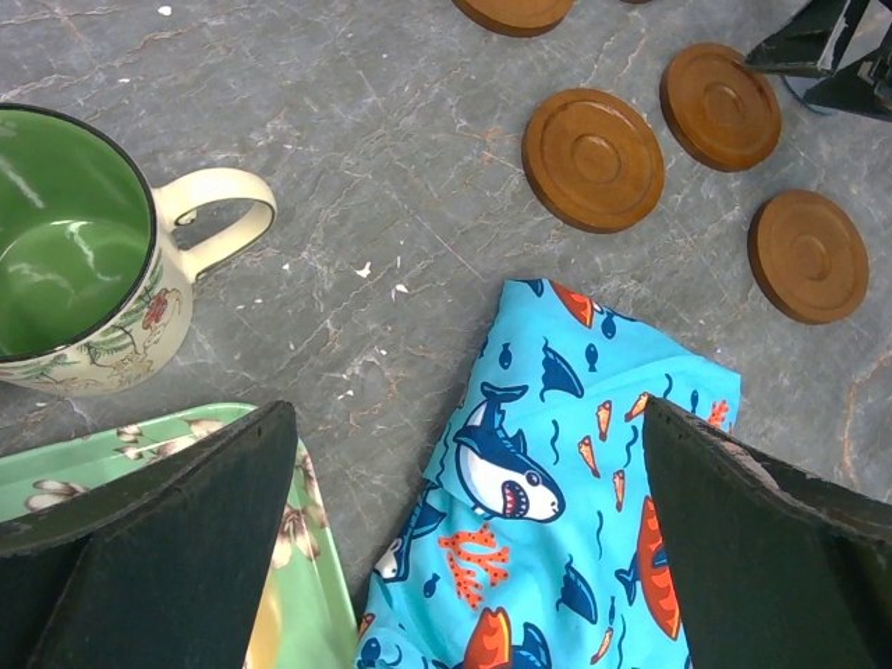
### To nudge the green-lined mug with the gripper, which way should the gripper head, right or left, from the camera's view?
left

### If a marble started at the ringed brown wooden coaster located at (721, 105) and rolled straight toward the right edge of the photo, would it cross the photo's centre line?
no

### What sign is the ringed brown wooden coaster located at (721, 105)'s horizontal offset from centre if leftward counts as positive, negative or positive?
negative

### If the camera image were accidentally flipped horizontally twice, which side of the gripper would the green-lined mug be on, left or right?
left

